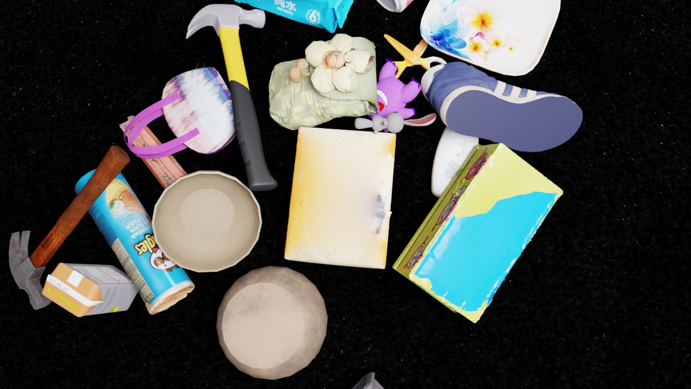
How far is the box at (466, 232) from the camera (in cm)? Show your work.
Edges: (525, 161), (432, 297)
True size across the view: about 22.7 cm
Size in pixels = sqrt((525 - 432)^2 + (297 - 161)^2) = 165 px
Focal length: about 500 px
Depth = focal length * true size / size in pixels = 500 * 22.7 / 165 = 68.8 cm
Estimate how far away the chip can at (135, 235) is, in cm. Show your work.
Edges: (101, 192), (174, 304)
True size across the view: about 20.2 cm
Size in pixels = sqrt((174 - 101)^2 + (304 - 192)^2) = 134 px
Depth = focal length * true size / size in pixels = 500 * 20.2 / 134 = 75.4 cm
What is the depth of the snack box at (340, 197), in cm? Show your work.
Edges: (348, 129), (334, 264)
True size across the view: about 19.7 cm
Size in pixels = sqrt((348 - 334)^2 + (264 - 129)^2) = 136 px
Depth = focal length * true size / size in pixels = 500 * 19.7 / 136 = 72.4 cm
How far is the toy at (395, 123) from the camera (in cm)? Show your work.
Edges: (354, 121), (434, 121)
True size across the view: about 11.2 cm
Size in pixels = 434 - 354 = 80 px
Depth = focal length * true size / size in pixels = 500 * 11.2 / 80 = 70.0 cm
